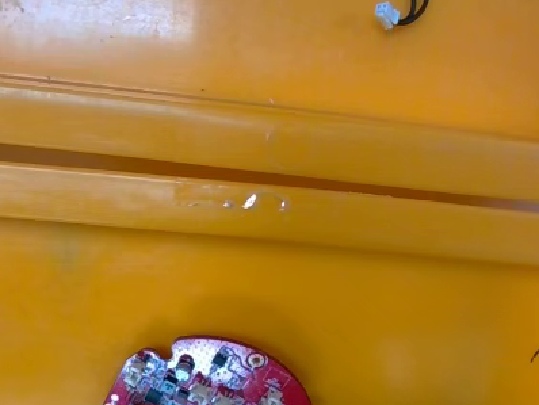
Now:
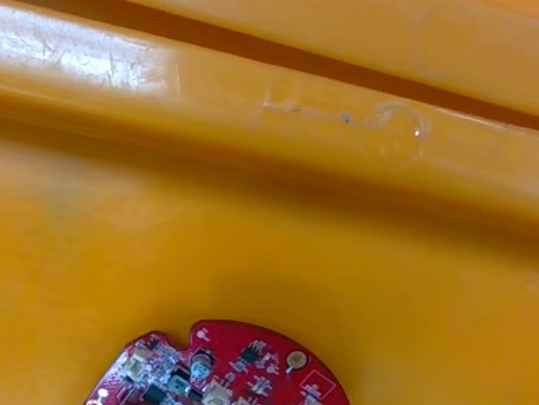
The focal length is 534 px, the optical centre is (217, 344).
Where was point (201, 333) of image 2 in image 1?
[180, 347]
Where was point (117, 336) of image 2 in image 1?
[120, 353]
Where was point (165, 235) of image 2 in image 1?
[147, 275]
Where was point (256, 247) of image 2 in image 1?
[217, 276]
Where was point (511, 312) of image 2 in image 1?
[434, 304]
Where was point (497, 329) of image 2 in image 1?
[425, 320]
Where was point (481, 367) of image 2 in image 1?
[417, 351]
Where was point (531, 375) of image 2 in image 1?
[462, 354]
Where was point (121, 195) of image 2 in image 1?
[110, 250]
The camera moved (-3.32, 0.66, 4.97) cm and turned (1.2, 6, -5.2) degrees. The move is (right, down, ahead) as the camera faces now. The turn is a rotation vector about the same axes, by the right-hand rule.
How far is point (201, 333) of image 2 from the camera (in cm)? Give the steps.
In image 1: (180, 347)
Lens distortion: small
With the camera's turn undone = (180, 347) rotated by (-1.2, -6, 5.2) degrees = (123, 352)
Shift in x = 123 - 201 = -78 px
Pixels from centre = 123 - 217 = -94 px
Depth = (focal length * move right - pixels from centre * move ahead) / shift = (534 * (-3.32) - (-94) * 4.97) / (-78) = (-1772.88 - (-467.18)) / (-78) = -1305.7 / (-78) = 16.7 cm
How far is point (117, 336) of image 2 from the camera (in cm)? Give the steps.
In image 1: (120, 353)
Lens distortion: small
With the camera's turn undone = (120, 353) rotated by (-1.2, -6, 5.2) degrees = (60, 353)
Shift in x = 60 - 117 = -57 px
Pixels from centre = 60 - 217 = -157 px
Depth = (focal length * move right - pixels from centre * move ahead) / shift = (534 * (-3.32) - (-157) * 4.97) / (-57) = (-1772.88 - (-780.29)) / (-57) = -992.59 / (-57) = 17.4 cm
